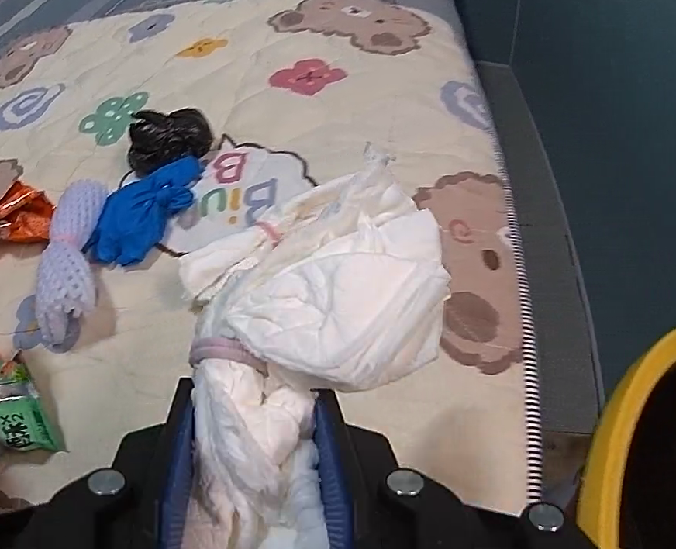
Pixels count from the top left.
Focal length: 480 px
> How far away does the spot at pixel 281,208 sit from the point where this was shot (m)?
0.368 m
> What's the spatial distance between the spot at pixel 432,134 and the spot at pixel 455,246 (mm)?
145 mm
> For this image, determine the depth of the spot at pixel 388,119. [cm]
45.1 cm
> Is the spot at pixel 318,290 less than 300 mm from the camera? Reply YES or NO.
YES
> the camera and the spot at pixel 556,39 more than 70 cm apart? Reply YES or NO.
YES
